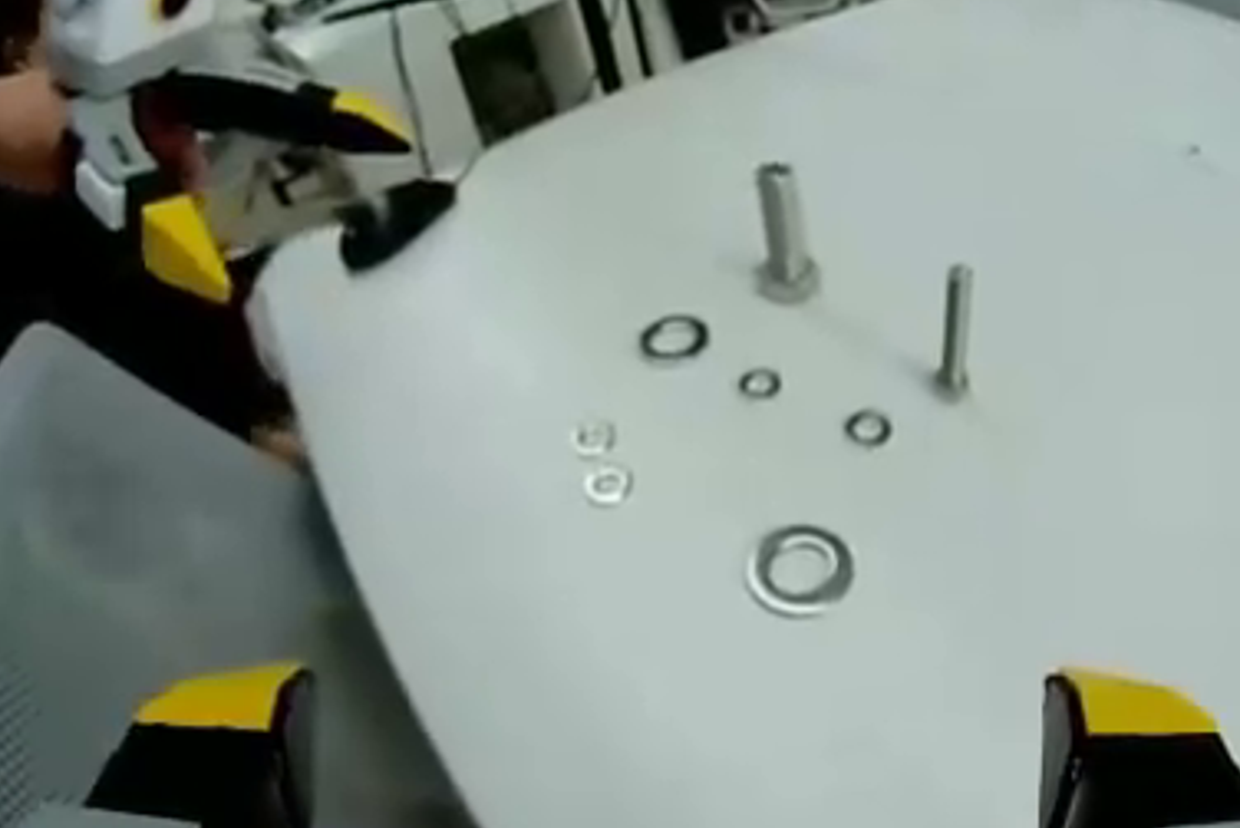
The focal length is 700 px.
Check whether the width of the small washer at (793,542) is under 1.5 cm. No.
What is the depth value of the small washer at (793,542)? About 0.238 m.
